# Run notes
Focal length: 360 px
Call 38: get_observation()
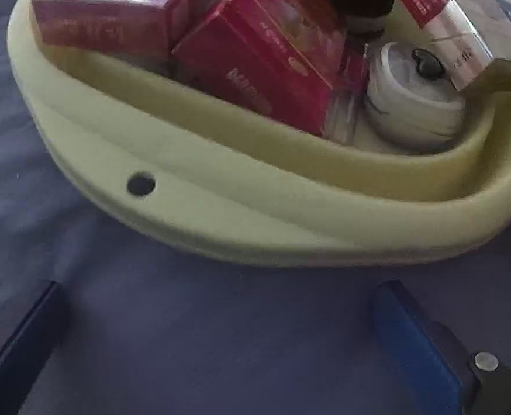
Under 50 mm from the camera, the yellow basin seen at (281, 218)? no
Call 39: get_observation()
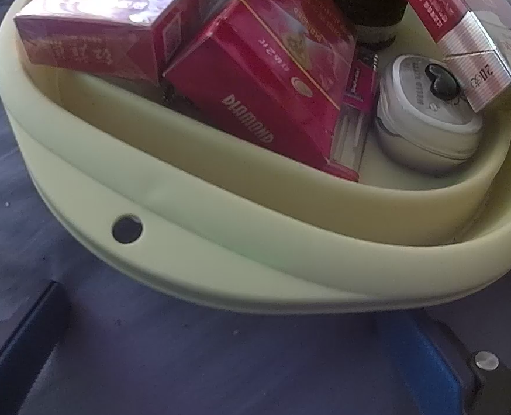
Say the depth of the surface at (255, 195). 85 mm
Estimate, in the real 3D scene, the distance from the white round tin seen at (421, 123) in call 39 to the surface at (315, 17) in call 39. 50 mm
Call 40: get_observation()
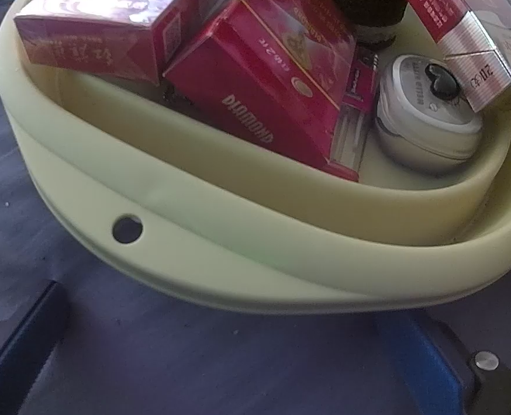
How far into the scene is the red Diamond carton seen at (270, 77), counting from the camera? 88 mm
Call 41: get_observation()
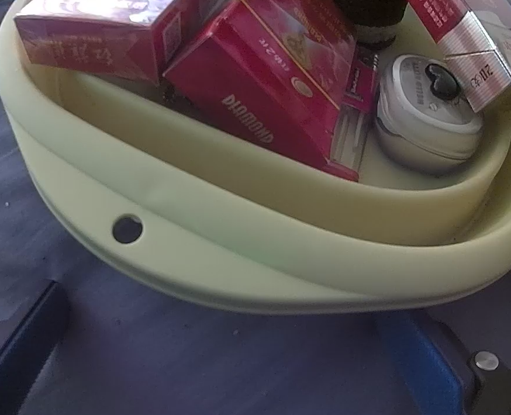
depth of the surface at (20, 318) 72 mm
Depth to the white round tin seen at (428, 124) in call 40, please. 98 mm
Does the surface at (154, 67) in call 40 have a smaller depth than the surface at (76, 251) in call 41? yes
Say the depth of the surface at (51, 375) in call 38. 85 mm
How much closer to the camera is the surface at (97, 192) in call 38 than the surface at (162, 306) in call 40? 22 mm
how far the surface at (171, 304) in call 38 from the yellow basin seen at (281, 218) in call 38 47 mm
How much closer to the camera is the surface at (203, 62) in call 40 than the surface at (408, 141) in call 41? 23 mm
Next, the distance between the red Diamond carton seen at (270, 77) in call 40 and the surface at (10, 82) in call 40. 71 mm
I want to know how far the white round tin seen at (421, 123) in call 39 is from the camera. 97 mm
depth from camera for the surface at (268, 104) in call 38 106 mm
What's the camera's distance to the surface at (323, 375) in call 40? 98 mm
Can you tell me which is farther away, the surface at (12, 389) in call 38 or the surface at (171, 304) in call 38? the surface at (171, 304) in call 38
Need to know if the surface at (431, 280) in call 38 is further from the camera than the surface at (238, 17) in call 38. yes
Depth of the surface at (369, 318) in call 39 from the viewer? 108 mm
